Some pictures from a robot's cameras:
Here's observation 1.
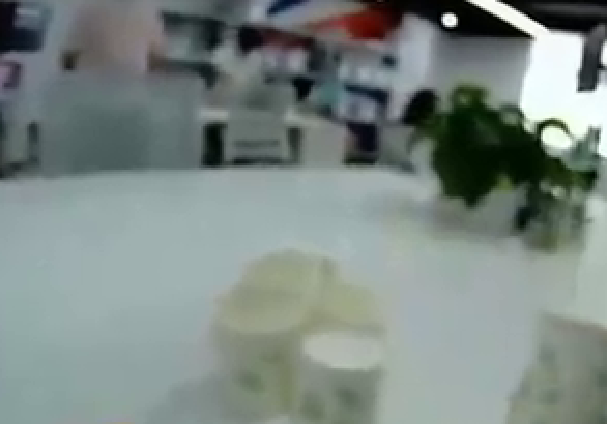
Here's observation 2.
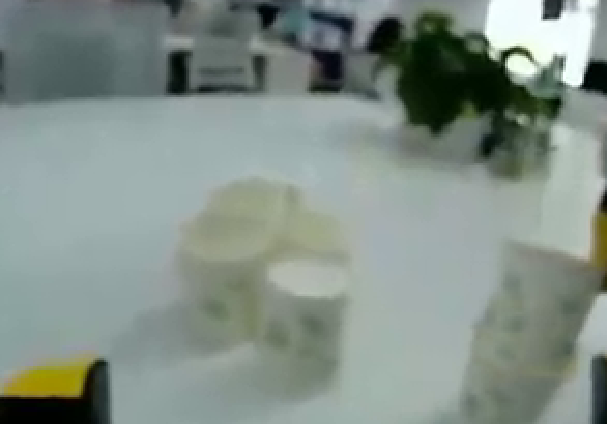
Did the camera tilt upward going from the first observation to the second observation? No.
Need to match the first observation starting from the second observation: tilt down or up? Up.
